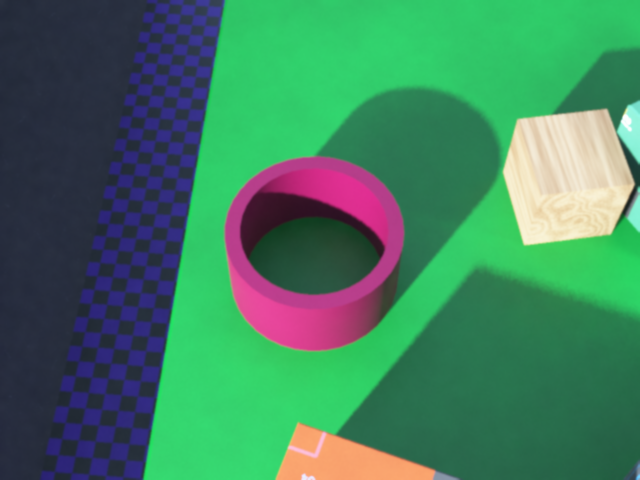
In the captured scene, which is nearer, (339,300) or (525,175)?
(339,300)

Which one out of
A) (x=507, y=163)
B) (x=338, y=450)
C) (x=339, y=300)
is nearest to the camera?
(x=338, y=450)

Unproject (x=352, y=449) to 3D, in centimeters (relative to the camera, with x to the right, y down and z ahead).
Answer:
(1.4, 8.9, 43.5)

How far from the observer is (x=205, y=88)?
179.8 cm

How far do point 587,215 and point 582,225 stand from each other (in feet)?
0.033

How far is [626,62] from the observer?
0.643m

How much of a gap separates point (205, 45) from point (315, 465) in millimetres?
1502

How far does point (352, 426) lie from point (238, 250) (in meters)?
0.106

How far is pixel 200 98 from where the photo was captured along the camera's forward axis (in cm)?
178.6

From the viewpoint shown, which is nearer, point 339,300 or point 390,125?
point 339,300

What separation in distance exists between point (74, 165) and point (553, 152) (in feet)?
3.513

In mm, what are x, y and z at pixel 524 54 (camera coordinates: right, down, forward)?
(129, -117, 646)

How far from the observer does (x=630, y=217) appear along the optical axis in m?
0.578

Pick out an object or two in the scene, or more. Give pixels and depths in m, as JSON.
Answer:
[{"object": "cube", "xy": [566, 176], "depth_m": 0.536}]

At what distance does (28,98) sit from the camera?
1.274 m

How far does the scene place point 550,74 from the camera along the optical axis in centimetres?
63.7

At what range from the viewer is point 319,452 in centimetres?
43.4

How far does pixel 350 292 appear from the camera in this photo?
1.649 feet
